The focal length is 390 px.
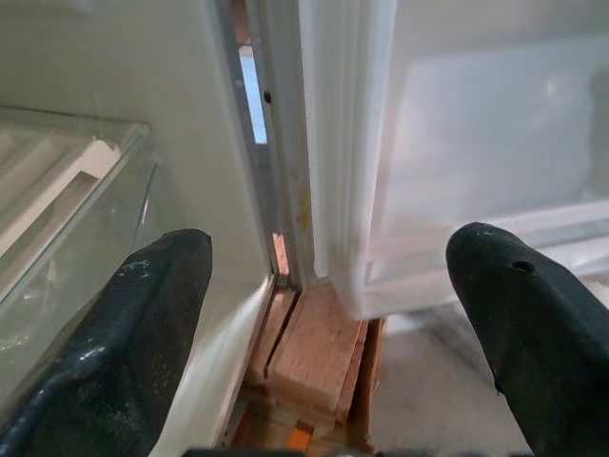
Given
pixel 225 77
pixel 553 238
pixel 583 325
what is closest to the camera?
pixel 583 325

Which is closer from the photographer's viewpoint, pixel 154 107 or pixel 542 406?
pixel 542 406

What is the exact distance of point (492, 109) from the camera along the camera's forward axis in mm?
325

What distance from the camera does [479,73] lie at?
29.7cm

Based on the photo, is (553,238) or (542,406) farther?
(553,238)

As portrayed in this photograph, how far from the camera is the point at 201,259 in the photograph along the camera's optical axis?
9.3 centimetres

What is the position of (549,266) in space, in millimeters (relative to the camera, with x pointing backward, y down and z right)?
(-73, 7, 46)

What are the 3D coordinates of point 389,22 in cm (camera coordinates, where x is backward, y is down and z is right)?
(-17.1, -9.1, 3.7)

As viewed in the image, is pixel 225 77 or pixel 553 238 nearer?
pixel 225 77

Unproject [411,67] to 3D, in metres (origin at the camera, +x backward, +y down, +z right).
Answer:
(-0.287, -0.119, 0.078)

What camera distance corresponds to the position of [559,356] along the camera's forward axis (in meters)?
0.062

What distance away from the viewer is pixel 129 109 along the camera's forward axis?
1.018 feet

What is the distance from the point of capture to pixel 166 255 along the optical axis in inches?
2.99

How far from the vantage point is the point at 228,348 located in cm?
42.7

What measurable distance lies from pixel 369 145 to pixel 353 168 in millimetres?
29

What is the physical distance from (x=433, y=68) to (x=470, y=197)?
155 mm

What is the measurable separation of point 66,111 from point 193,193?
0.410 feet

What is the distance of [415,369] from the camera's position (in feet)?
2.126

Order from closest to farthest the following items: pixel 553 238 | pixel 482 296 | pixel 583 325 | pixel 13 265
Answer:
pixel 583 325
pixel 482 296
pixel 13 265
pixel 553 238

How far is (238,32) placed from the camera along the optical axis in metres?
0.255

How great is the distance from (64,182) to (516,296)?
0.853 feet

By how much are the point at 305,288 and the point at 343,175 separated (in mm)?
261
